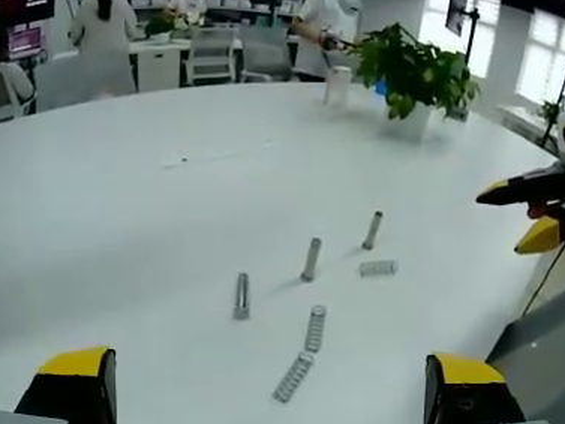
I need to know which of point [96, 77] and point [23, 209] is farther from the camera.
point [96, 77]
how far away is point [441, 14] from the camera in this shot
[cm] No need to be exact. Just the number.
460
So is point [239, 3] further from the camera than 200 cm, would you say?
yes
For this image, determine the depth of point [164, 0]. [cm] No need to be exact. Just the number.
440
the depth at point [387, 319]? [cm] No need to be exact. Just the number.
33
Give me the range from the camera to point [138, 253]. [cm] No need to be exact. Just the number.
37
